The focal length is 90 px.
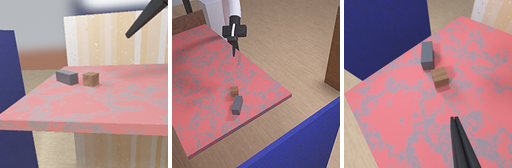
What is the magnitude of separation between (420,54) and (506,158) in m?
0.402

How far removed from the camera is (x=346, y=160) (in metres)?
1.042

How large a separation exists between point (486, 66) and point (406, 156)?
1.187 ft

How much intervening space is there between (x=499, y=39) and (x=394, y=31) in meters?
0.599

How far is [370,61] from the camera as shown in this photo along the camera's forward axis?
2.103 feet

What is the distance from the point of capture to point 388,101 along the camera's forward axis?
0.303 metres

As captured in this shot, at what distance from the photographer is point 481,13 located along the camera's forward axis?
20.38 inches

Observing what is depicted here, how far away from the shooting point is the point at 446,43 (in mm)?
396

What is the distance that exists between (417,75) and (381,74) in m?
0.141

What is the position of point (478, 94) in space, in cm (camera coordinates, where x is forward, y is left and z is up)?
(26.5, -15.3, -3.3)

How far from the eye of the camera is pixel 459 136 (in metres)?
0.067

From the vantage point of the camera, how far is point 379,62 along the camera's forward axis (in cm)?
69.0

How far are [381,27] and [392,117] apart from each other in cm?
54.1

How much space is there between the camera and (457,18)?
0.479 meters

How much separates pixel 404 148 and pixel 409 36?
2.325ft

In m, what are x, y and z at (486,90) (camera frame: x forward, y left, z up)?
(0.266, -0.182, -0.022)

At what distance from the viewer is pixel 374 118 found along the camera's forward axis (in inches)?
11.15

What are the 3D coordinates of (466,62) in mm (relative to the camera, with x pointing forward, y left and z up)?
(329, -144, 79)
